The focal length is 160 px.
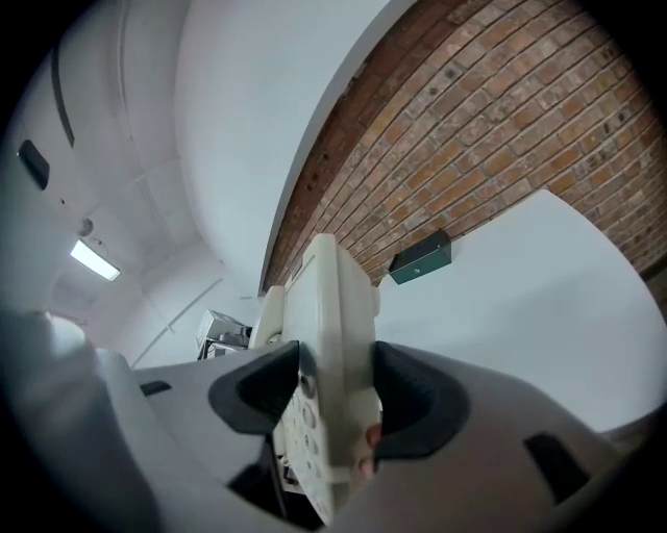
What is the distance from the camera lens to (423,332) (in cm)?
36.5

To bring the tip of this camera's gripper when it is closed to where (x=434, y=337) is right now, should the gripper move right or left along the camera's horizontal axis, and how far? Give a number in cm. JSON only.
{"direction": "right", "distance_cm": 24.6}

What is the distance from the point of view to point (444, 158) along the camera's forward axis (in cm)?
39.3

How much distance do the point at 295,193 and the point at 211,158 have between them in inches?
30.47

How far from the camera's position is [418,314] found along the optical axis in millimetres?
429

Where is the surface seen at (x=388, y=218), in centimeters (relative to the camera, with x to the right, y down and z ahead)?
(22.9, -21.1, 64.7)

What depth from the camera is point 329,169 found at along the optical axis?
0.646 m

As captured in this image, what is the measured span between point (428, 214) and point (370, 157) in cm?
31.5

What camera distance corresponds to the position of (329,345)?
75 millimetres

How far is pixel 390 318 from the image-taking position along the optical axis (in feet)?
1.746

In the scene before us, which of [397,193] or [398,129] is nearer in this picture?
[398,129]

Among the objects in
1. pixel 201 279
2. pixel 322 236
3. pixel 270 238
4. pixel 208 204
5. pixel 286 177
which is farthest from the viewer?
pixel 201 279

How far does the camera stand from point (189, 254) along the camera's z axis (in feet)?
7.464

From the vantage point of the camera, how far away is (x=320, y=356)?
2.91 inches

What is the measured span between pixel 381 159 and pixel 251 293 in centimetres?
266.4

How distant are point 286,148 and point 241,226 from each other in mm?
877

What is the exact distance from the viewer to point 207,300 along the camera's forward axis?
221.9cm

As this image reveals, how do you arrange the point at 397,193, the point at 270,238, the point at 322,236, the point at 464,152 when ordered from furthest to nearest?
the point at 270,238, the point at 397,193, the point at 464,152, the point at 322,236

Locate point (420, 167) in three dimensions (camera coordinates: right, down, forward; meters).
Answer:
(0.296, -0.348, 0.455)

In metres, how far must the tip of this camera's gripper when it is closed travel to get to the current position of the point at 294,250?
1.170

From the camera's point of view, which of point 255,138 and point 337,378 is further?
point 255,138

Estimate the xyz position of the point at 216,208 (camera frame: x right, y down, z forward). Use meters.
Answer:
(-1.171, -0.571, 1.278)

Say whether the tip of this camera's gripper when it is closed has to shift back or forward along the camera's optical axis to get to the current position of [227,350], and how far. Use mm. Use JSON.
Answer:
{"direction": "forward", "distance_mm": 89}

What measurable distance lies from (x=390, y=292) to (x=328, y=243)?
631mm

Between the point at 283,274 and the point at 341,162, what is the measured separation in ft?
4.192

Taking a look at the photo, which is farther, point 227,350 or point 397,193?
point 397,193

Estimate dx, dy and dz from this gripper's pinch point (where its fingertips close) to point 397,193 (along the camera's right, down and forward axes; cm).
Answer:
(25.0, -34.1, 45.2)
